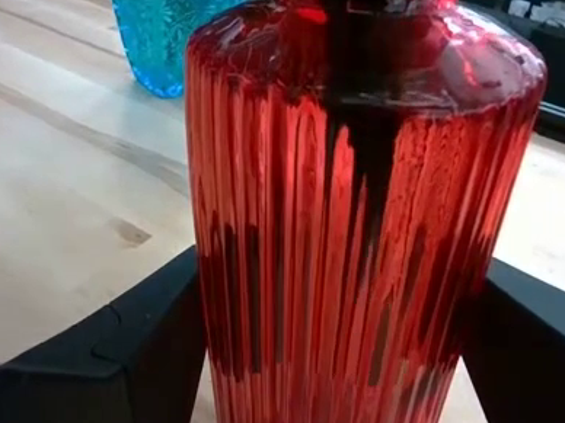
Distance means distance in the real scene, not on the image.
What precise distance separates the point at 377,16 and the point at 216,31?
23mm

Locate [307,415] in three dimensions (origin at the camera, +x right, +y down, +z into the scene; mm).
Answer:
(4, 35, 83)

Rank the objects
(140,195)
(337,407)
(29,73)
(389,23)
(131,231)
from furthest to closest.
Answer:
1. (29,73)
2. (140,195)
3. (131,231)
4. (337,407)
5. (389,23)

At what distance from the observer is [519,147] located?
65 millimetres

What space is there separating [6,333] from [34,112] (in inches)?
6.44

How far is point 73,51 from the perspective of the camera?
0.360 meters

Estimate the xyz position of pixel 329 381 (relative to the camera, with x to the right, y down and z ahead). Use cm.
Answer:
(0.8, 2.8, 7.8)

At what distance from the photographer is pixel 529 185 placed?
283 mm

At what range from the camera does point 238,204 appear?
69 millimetres

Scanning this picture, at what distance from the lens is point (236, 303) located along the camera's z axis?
7.9cm

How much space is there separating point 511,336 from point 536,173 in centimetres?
25.5

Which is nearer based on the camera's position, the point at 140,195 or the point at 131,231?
the point at 131,231

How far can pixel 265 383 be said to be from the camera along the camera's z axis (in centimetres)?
8.3

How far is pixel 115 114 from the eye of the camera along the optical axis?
287 mm

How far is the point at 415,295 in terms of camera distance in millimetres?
70

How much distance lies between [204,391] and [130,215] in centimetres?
9.3

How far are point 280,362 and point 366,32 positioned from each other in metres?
0.053

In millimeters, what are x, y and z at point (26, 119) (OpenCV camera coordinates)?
(-143, -52, 266)

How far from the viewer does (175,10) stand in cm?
27.7

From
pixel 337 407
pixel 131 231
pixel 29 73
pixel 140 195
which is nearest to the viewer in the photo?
pixel 337 407

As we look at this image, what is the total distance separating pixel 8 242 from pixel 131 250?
0.047m

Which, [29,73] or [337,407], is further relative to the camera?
[29,73]

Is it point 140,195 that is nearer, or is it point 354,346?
point 354,346
